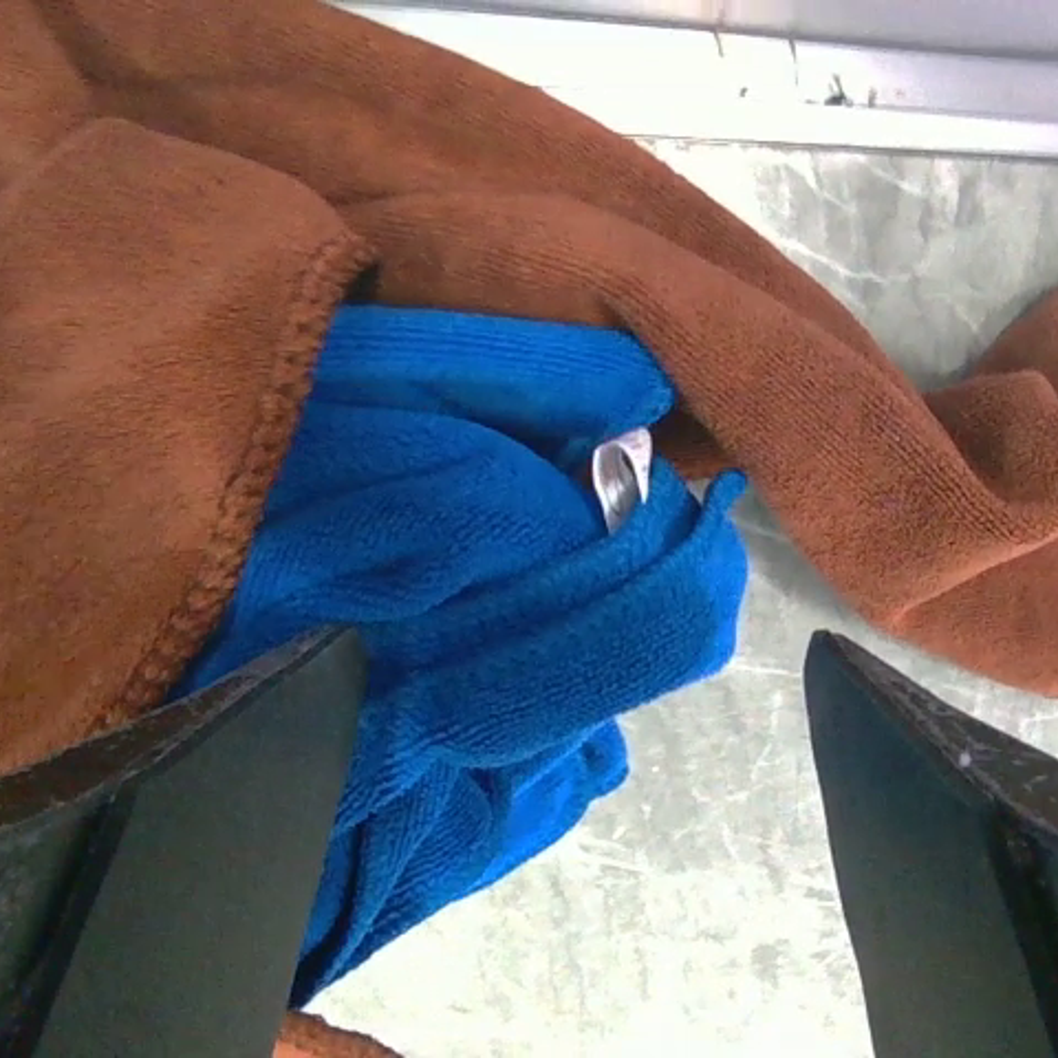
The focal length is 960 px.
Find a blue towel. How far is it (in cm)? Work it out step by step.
Pixel: (534, 622)
Opposite edges: (318, 988), (600, 329)
Size in the image = √((600 − 318)² + (988 − 329)²) = 717 px
Real size ≈ 12.1 cm
Depth = focal length × real size ÷ size in the image = 960 × 12.1 ÷ 717 = 16.2 cm
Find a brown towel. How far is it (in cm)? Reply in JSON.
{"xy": [47, 203], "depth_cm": 14.0}
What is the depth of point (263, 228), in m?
0.144
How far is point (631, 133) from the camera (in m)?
0.221
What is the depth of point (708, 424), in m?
0.201
